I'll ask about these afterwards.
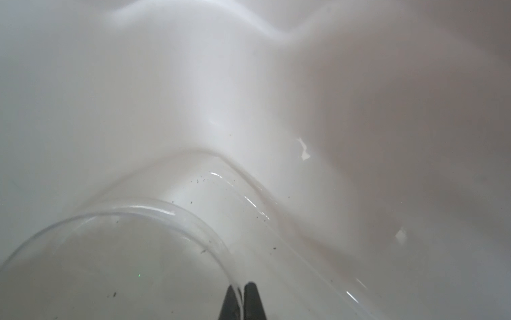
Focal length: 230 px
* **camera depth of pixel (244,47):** 2.8 in
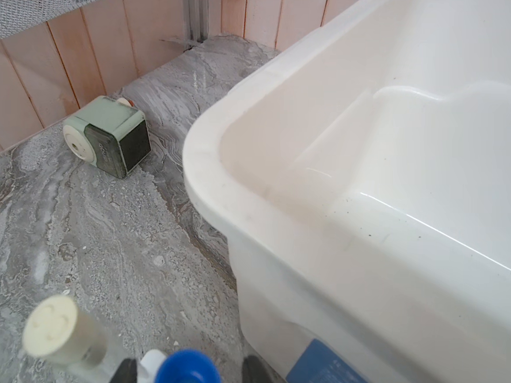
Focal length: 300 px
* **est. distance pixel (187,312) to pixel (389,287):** 7.6 in
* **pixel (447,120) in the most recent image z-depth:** 10.1 in
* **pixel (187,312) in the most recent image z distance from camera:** 9.2 in
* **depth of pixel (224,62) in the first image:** 3.1 in
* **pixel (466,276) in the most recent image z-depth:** 10.9 in
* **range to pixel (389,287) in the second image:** 3.0 in
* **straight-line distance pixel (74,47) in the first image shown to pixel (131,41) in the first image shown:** 0.6 in
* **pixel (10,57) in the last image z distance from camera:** 13.9 in
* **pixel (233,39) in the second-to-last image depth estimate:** 2.8 in
